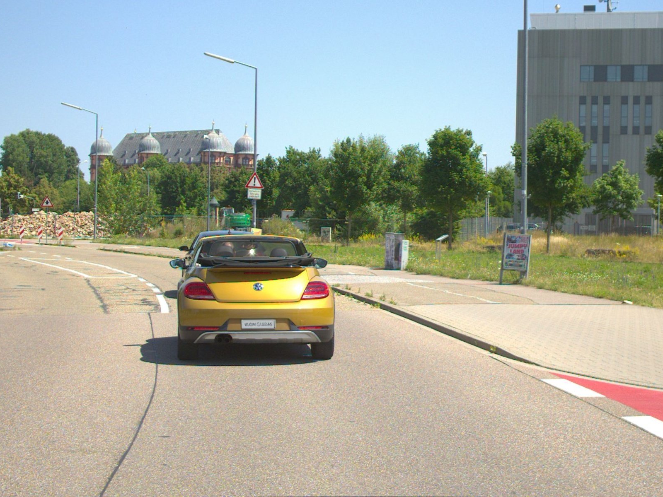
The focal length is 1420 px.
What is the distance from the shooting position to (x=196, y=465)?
9373mm

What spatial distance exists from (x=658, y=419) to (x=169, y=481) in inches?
181

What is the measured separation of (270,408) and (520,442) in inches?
105

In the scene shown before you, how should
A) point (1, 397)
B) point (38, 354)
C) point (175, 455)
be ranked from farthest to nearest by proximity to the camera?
point (38, 354)
point (1, 397)
point (175, 455)

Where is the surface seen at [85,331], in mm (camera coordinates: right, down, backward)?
(-3564, 1195, -20674)

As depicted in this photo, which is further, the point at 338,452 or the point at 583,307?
the point at 583,307

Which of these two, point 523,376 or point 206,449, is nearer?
point 206,449

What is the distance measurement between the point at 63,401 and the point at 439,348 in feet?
21.5

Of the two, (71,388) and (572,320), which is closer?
(71,388)

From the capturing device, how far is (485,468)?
929cm

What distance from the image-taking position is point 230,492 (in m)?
8.43

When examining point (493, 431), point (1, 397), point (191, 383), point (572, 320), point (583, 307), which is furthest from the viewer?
point (583, 307)

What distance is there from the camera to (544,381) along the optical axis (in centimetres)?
1437

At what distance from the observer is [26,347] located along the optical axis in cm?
1820

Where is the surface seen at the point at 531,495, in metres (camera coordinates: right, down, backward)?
(1.17, 1.44, -8.30)

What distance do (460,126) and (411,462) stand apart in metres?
71.1

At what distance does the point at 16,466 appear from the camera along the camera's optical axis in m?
9.25

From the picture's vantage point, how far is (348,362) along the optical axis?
1579cm

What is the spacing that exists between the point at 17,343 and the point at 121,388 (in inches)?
221

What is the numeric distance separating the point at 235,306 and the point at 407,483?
21.7 ft

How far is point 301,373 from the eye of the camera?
49.5ft

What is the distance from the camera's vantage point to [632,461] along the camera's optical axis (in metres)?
9.64

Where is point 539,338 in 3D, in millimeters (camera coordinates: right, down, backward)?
(2719, 1165, -18493)
